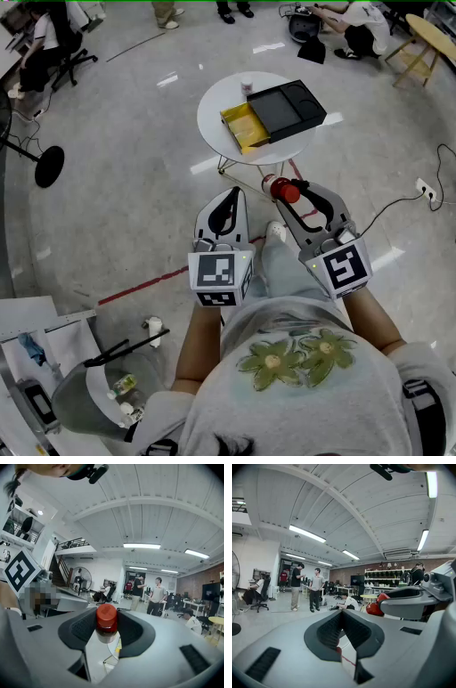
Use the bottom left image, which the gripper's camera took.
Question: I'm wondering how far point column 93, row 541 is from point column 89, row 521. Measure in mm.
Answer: roughly 1045 mm

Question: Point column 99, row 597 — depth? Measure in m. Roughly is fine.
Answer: roughly 2.85 m

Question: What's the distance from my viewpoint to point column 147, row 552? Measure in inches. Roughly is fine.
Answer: roughly 115 in

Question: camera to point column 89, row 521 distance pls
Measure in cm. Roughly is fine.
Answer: roughly 164 cm

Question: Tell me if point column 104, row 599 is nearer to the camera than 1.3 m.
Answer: no

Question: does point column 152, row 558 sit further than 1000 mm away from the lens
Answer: yes

